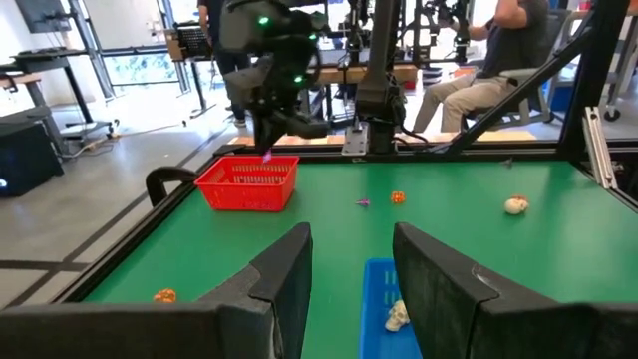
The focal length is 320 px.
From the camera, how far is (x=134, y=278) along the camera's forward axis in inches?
16.13

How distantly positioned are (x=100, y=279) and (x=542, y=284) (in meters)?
0.530

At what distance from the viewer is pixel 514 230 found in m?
0.448

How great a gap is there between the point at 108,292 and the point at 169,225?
5.64 inches

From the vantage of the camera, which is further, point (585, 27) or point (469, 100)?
point (469, 100)

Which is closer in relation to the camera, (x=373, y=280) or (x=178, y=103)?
(x=373, y=280)

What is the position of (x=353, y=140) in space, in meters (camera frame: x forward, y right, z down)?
(0.733, 0.071, -0.096)

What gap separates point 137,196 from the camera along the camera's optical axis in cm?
221.8

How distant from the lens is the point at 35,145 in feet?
7.873

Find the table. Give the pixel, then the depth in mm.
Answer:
[459, 229], 459 mm

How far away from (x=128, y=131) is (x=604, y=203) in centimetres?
400.6

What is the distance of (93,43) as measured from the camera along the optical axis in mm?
3578

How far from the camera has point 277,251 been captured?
83mm

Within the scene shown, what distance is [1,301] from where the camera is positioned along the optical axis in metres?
1.403

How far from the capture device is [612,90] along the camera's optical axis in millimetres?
3409

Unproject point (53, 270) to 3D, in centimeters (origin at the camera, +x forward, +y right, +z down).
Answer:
(156.6, -132.0, 43.4)

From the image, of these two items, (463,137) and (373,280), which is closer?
(373,280)

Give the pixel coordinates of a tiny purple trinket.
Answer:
[268,156]

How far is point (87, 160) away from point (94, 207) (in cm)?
109.4
